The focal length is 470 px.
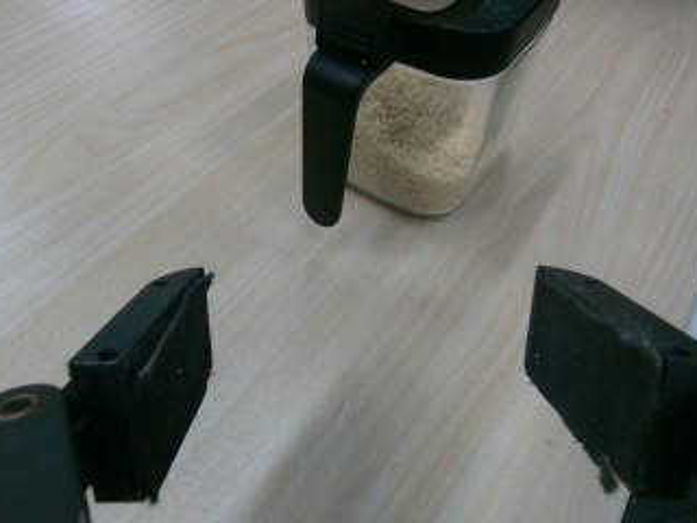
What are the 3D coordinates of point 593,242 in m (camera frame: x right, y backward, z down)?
(0.099, -0.194, -0.007)

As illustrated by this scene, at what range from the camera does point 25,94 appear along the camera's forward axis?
24.2 cm

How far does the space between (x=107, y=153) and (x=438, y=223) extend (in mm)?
156

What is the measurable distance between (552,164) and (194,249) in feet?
0.536

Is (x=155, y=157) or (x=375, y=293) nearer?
(x=375, y=293)

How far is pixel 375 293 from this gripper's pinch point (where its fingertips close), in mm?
64

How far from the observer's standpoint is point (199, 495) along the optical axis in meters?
0.136

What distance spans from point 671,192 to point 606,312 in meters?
0.168

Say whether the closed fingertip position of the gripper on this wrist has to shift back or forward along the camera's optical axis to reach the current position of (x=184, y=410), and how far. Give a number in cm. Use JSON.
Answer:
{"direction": "back", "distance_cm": 3.2}

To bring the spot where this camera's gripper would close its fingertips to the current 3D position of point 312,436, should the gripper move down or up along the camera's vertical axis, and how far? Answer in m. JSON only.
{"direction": "down", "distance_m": 0.047}

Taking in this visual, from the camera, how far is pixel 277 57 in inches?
10.47

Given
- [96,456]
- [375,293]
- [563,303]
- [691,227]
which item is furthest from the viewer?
[691,227]

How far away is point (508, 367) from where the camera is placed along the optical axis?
16.2 centimetres

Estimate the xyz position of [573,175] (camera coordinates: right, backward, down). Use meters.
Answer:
(0.101, -0.216, -0.039)

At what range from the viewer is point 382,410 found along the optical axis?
0.152 meters

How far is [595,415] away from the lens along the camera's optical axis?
0.269 feet

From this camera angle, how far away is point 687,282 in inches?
7.22

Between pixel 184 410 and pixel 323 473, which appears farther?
pixel 323 473

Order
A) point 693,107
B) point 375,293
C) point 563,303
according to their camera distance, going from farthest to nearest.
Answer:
point 693,107
point 375,293
point 563,303

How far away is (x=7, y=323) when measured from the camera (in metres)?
0.165

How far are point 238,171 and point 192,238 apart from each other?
41mm

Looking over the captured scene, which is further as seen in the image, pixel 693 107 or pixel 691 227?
pixel 693 107

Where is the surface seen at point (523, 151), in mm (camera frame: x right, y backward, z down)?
(82, -224, -52)

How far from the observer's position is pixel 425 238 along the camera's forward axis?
19.3cm

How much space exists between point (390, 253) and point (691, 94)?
197 mm

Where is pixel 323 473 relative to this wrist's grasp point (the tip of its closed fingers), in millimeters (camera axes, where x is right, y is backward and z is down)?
(-13, -27, 56)

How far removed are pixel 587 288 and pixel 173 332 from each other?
7.5 centimetres
